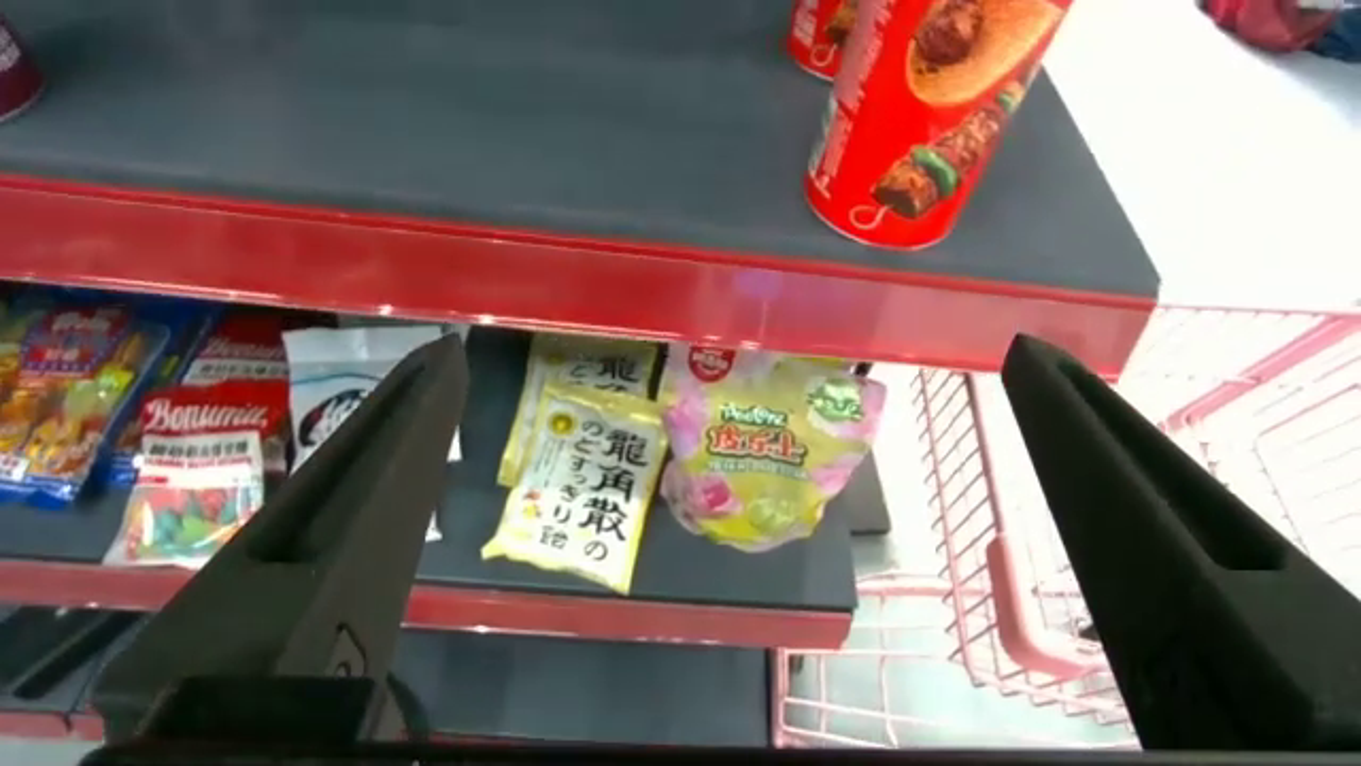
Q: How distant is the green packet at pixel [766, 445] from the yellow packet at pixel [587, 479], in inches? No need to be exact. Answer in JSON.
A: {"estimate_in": 7}
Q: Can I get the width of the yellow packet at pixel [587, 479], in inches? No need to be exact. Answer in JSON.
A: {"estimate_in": 5}
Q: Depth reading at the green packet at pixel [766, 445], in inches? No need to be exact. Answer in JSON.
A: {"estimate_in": 22}
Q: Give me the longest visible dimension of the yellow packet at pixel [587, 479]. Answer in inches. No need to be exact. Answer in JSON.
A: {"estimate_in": 7}
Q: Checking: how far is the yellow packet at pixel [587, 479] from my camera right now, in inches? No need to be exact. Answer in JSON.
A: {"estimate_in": 25}
